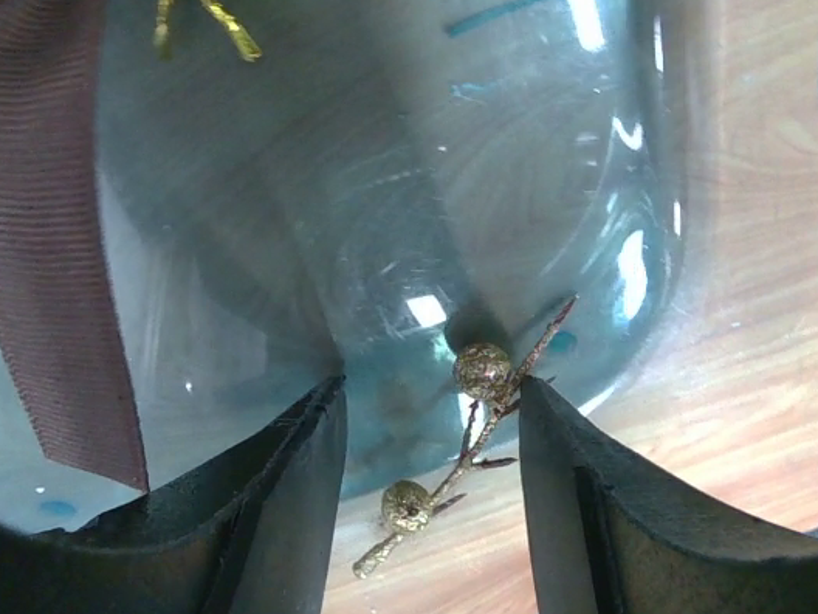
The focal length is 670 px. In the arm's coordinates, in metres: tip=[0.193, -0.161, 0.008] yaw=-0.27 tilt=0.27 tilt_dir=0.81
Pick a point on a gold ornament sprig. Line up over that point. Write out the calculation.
Gold ornament sprig: at (488, 383)
Going straight down, the gripper lands at: (426, 371)
Gap right in the picture ≈ 0.013 m
Gap up in the picture ≈ 0.001 m
Picture right, in the arm's axes = (cos(yaw), sin(yaw)) = (cos(-0.27), sin(-0.27)) = (0.964, -0.267)
Picture up, in the arm's axes = (-sin(yaw), cos(yaw)) = (0.267, 0.964)
Move = gap right · picture right + gap up · picture up = 0.013 · (0.964, -0.267) + 0.001 · (0.267, 0.964) = (0.013, -0.003) m
New position = tip + move = (0.193, -0.161) + (0.013, -0.003) = (0.206, -0.164) m
Length of the move = √(0.013² + (-0.003)²) = 0.013 m
Lined up already (within 0.02 m)? 0.013 < 0.02, so yes
